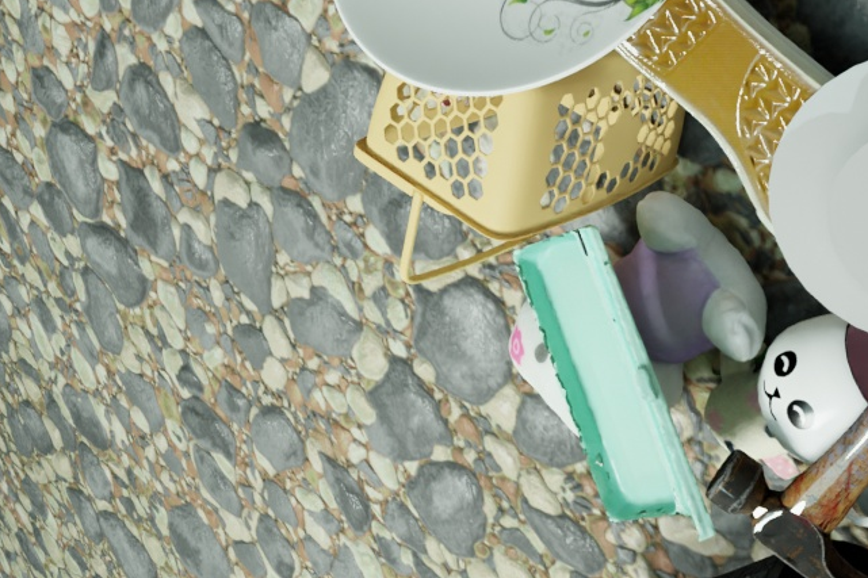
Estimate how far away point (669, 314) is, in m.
0.783
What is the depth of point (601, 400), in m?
0.724
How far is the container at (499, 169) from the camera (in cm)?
75.7
